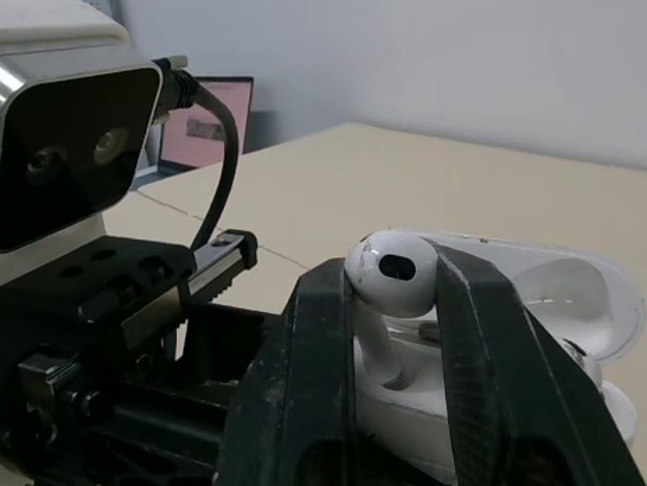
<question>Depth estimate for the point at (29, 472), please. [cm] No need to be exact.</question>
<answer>It's about 13 cm away.</answer>
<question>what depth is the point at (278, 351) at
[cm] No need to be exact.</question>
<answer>Approximately 7 cm.</answer>
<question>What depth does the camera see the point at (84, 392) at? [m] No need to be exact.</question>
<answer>0.11 m from the camera.</answer>
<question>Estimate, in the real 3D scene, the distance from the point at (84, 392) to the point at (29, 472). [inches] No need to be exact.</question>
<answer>1 in</answer>
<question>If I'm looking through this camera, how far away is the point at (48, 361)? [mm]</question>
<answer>Close to 115 mm.</answer>
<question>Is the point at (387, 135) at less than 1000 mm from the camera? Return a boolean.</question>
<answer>true</answer>
